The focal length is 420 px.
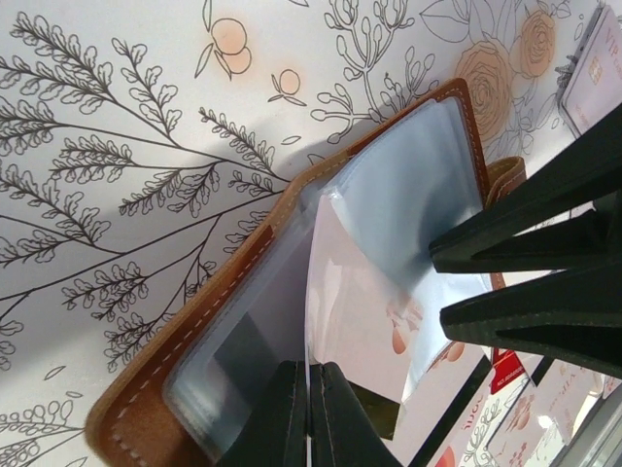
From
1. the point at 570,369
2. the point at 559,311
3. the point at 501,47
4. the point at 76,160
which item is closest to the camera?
the point at 76,160

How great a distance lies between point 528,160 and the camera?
0.638ft

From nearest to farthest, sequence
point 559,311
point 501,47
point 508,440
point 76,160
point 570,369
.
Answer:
point 76,160 → point 559,311 → point 501,47 → point 508,440 → point 570,369

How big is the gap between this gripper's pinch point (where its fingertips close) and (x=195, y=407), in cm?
3.3

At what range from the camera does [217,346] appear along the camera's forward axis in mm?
108

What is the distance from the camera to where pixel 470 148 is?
0.517 ft

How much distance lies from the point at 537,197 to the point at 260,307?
90 millimetres

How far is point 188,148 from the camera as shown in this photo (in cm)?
10.6

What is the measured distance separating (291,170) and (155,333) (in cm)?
5.9

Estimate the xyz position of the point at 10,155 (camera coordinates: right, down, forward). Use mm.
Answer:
(-63, -16, 85)

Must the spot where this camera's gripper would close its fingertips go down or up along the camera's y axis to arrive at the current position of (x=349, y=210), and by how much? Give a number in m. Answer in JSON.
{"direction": "up", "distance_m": 0.041}

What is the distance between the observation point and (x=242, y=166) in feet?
0.378

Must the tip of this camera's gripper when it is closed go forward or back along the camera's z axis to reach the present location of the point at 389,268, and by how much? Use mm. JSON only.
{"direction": "forward", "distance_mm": 56}

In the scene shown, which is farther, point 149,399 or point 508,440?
point 508,440

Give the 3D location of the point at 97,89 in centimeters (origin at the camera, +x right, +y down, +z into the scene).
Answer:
(-4.7, -3.2, 9.2)

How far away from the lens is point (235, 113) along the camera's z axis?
0.364ft

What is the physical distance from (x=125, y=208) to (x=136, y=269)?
0.016 metres

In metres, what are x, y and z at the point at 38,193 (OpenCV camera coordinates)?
(-0.059, -0.009, 0.089)

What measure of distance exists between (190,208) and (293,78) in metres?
0.047

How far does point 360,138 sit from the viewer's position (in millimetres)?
136

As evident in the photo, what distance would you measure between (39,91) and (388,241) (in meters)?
0.109

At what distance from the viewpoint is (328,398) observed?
0.243 feet

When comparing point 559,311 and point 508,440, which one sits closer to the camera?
point 559,311

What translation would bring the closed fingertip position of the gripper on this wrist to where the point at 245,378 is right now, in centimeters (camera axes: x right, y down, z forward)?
(-1.8, 0.5, 1.9)

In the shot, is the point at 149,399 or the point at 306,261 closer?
the point at 149,399

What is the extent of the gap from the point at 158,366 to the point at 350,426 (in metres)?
0.060

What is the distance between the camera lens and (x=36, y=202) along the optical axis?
90 millimetres
